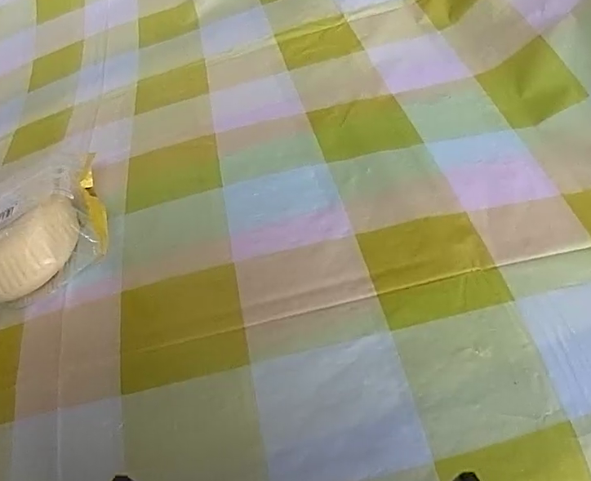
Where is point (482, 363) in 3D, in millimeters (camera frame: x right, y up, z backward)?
(72, -45, -180)

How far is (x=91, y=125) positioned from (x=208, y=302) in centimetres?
21.0

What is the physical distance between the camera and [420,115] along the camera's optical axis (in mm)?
291

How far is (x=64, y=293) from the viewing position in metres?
0.236

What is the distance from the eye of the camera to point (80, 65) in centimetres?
42.0

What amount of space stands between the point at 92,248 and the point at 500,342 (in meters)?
0.205

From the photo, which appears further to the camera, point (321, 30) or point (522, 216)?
point (321, 30)

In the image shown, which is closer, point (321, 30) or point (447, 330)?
point (447, 330)

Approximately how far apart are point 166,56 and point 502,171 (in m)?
0.286

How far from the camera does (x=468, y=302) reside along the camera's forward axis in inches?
7.89

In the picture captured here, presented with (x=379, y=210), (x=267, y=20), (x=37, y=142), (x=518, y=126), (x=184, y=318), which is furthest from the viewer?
(x=267, y=20)

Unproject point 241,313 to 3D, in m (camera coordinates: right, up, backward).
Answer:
(-0.023, -0.031, -0.211)

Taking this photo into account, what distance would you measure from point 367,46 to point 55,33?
32.3cm

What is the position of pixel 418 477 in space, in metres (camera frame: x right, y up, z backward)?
(0.043, -0.079, -0.154)

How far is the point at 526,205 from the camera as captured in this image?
235mm

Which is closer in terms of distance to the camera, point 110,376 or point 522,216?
point 110,376

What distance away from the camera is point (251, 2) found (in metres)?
0.420

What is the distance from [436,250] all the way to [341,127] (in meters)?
0.108

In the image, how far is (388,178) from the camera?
10.16 inches

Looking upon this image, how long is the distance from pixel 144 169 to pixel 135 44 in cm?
19.5

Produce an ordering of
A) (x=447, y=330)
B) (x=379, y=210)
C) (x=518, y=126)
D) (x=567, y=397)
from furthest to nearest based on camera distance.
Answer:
(x=518, y=126), (x=379, y=210), (x=447, y=330), (x=567, y=397)

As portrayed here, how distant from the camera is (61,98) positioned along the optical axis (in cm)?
39.4

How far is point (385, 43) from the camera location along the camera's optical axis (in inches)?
13.54
